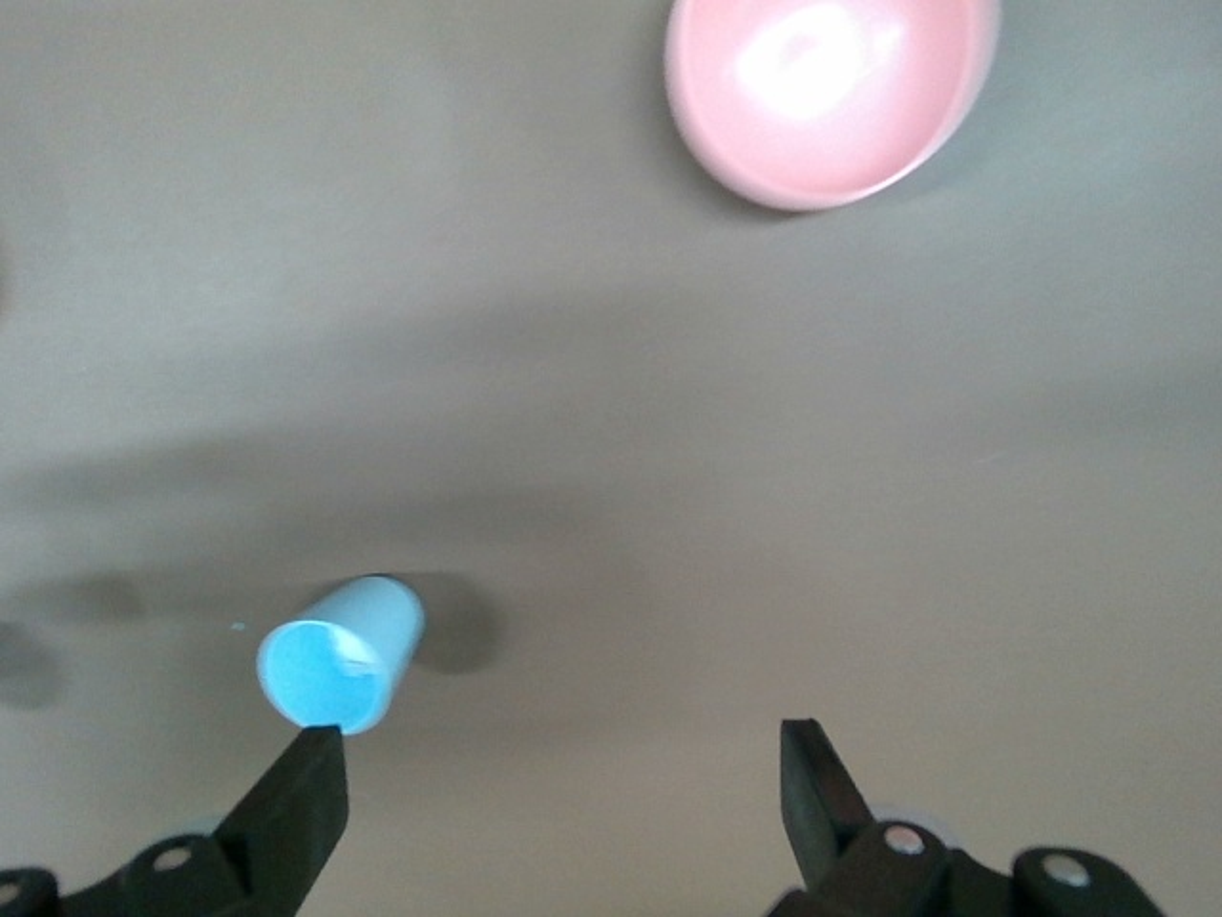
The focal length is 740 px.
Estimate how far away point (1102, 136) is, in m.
0.361
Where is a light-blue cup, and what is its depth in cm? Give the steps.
Position in the image: (333, 663)
Opposite edges: (276, 708), (422, 614)
Size in pixels = sqrt((422 - 276)^2 + (708 - 614)^2) = 174 px
True size: about 10.1 cm
Depth = focal length * true size / size in pixels = 740 * 10.1 / 174 = 43.0 cm
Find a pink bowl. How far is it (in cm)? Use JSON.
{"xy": [808, 104], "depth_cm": 36.5}
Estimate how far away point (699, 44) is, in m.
0.333
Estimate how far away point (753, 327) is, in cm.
41.0
